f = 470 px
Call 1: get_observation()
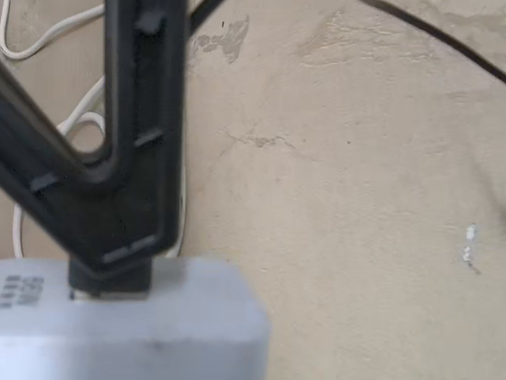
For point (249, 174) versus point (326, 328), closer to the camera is point (326, 328).
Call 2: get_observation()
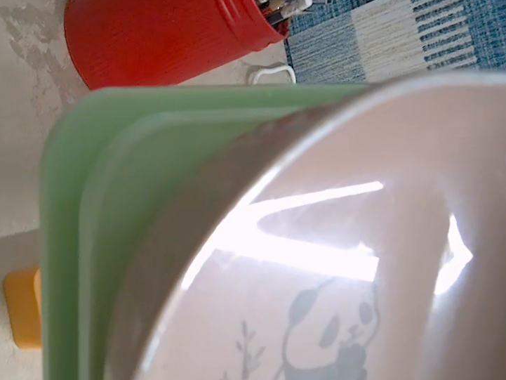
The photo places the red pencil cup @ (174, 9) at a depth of 33.8 cm.
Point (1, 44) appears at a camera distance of 30.2 cm.
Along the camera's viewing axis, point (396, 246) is 14.6 cm out.
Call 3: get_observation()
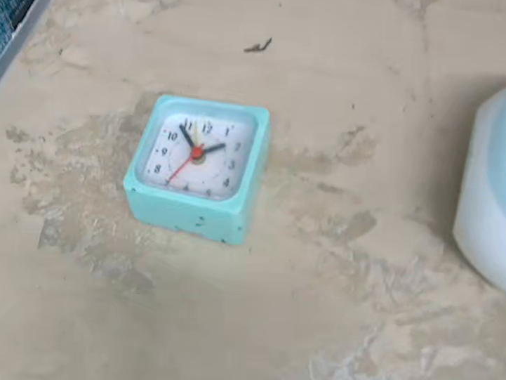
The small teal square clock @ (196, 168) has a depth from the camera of 22.8 cm.
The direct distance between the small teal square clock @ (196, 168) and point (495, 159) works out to 11.9 cm.
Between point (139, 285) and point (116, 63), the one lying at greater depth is point (116, 63).
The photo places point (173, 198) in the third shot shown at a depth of 21.7 cm.
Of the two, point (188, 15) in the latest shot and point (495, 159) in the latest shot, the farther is point (188, 15) in the latest shot.
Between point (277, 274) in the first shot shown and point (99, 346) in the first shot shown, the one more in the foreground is point (99, 346) in the first shot shown.
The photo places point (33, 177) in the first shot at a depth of 5.9 cm.
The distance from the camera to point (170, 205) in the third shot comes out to 22.0 cm.
